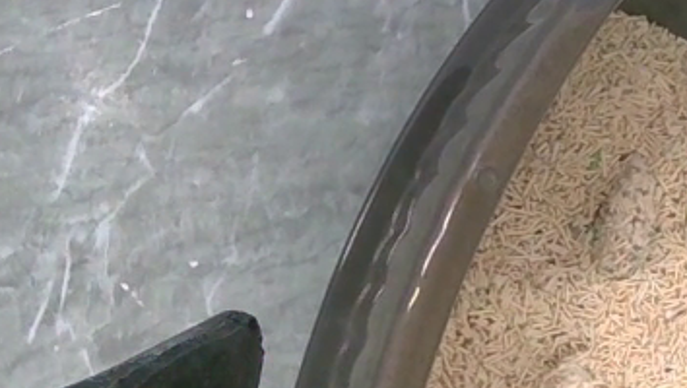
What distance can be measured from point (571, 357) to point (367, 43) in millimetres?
154

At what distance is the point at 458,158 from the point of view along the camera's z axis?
0.232m

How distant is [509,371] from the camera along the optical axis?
31.5cm

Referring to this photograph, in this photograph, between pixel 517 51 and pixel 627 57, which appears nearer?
pixel 517 51

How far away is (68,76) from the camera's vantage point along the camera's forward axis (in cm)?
36.0

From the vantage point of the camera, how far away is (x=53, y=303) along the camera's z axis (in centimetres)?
34.4

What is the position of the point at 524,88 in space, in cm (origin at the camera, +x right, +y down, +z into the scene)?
(5.1, -3.0, 23.4)

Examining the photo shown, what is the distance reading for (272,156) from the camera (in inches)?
13.80

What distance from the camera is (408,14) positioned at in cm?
35.9

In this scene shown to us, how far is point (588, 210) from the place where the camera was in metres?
0.314

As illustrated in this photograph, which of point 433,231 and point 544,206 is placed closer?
point 433,231

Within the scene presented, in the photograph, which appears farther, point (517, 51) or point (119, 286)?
point (119, 286)

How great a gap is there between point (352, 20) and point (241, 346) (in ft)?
0.777

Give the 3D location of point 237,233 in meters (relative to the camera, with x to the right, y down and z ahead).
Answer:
(-0.039, 0.016, 0.346)

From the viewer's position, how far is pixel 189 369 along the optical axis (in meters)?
0.123

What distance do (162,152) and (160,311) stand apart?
6.3 centimetres

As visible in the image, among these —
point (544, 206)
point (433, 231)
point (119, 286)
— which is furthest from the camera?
point (119, 286)

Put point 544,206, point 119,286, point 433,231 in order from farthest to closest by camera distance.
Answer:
1. point 119,286
2. point 544,206
3. point 433,231

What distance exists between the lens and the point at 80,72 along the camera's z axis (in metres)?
0.360

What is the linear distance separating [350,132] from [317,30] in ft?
0.149

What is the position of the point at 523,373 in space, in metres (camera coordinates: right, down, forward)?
(0.070, 0.070, 0.317)

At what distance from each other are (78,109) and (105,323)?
0.084m

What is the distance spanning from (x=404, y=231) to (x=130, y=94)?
0.165 meters
